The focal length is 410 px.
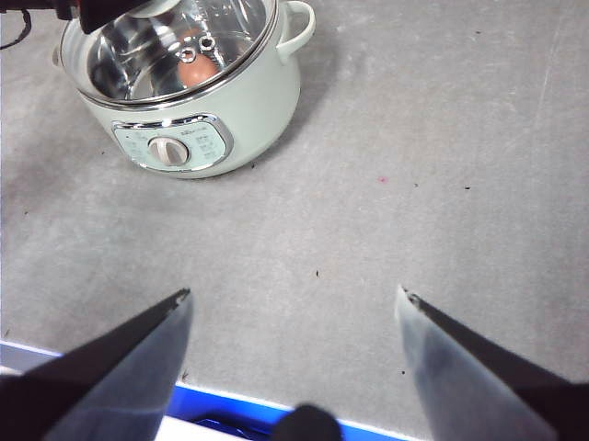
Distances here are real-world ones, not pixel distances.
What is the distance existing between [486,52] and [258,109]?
12.20 inches

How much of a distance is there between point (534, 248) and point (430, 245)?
9.5 cm

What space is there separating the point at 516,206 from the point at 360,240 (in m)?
0.161

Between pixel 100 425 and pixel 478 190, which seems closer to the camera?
pixel 100 425

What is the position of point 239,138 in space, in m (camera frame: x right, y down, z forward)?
(-0.066, -0.086, 0.440)

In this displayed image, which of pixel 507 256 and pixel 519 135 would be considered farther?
pixel 519 135

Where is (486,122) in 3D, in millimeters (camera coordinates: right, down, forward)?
(211, -111, 478)

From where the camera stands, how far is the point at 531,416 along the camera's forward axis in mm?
73

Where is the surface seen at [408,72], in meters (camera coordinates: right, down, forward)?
(0.137, -0.190, 0.536)

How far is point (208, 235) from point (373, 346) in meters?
0.217

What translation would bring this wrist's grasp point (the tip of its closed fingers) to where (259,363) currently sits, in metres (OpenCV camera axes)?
(-0.042, 0.108, 0.272)

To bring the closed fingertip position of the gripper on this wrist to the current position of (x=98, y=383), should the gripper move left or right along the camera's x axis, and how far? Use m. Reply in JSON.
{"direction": "left", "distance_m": 0.039}

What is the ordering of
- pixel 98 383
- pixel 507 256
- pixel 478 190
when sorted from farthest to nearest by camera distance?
pixel 478 190, pixel 507 256, pixel 98 383

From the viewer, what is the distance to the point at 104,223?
0.504 metres

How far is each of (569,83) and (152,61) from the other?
1.616 feet

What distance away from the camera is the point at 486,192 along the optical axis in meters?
0.437

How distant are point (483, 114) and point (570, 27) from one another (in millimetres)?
183

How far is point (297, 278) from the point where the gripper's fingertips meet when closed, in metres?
0.308

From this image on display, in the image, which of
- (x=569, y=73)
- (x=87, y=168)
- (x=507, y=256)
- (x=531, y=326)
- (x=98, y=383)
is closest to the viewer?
(x=98, y=383)

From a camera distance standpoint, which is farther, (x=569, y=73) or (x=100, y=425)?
(x=569, y=73)

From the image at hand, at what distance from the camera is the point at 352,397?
36.8 centimetres

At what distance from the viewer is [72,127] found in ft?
1.945

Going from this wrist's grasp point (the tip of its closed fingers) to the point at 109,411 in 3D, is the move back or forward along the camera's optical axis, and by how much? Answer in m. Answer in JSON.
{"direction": "back", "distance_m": 0.041}

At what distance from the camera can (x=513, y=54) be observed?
0.519 meters

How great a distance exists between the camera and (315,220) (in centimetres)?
45.8

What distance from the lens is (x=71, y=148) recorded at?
0.573 m

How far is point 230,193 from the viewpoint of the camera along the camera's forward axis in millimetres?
495
